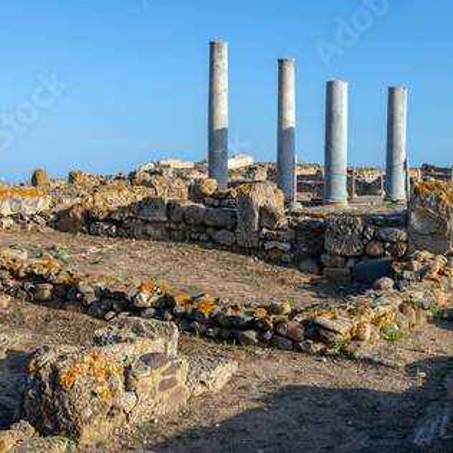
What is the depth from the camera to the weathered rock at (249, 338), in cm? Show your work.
Edge pixels: (237, 337), (259, 337)
Actual size parallel to the image plane: about 24.4 cm
Size in the image = 259 - 237 = 22 px
Focal length: about 610 px
Depth = focal length * actual size / size in the image = 610 * 24.4 / 22 = 676.5 cm
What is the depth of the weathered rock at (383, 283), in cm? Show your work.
Edge pixels: (373, 283), (395, 283)
Actual size parallel to the image plane: about 31.3 cm
Size in the image = 395 - 373 = 22 px
Depth = focal length * actual size / size in the image = 610 * 31.3 / 22 = 867.9 cm
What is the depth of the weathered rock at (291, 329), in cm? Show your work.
Edge pixels: (276, 325), (304, 337)
Actual size parallel to the image plane: about 33.4 cm
Size in the image = sqrt((304 - 276)^2 + (337 - 325)^2) = 30 px
Depth = focal length * actual size / size in the image = 610 * 33.4 / 30 = 679.1 cm
